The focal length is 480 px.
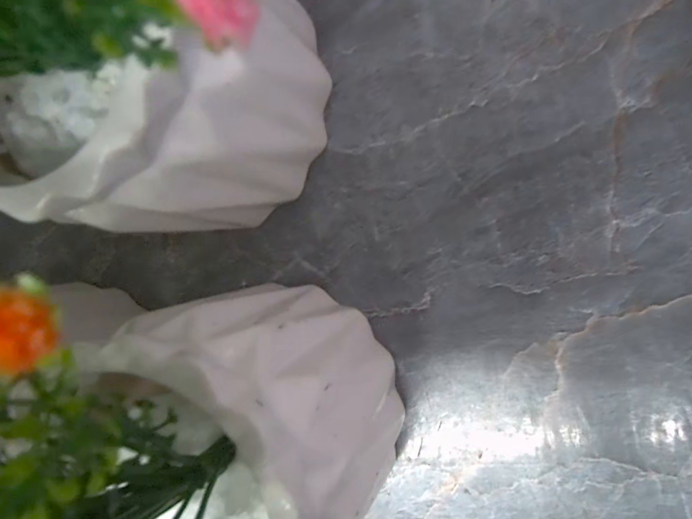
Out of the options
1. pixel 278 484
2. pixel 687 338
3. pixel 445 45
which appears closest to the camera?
pixel 278 484

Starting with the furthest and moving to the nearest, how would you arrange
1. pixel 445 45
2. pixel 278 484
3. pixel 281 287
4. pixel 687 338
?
pixel 281 287, pixel 445 45, pixel 687 338, pixel 278 484

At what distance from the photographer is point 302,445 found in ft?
0.40

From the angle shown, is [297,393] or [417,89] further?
[417,89]

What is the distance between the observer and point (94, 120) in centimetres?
14.3

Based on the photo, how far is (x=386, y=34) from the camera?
174 millimetres

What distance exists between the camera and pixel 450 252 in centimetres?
17.0

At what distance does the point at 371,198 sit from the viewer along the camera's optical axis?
18.0cm

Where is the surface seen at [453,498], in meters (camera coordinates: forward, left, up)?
(0.174, -0.042, -0.086)

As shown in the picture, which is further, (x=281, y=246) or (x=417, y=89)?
(x=281, y=246)

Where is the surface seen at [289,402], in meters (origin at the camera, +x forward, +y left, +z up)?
(0.124, 0.013, -0.034)

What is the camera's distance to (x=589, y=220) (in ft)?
0.49

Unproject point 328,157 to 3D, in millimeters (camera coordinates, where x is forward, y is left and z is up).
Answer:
(185, 5, 34)

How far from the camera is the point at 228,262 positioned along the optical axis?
8.03 inches

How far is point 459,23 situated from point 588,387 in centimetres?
12.4

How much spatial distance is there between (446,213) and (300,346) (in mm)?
68

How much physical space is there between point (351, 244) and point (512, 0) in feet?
0.31

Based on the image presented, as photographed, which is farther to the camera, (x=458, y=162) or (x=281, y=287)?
(x=281, y=287)

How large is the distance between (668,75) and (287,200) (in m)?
0.13

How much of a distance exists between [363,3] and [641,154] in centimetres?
10.5

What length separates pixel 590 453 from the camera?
0.506 feet

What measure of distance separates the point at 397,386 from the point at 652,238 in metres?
0.10

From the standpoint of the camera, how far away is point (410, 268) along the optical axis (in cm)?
17.6
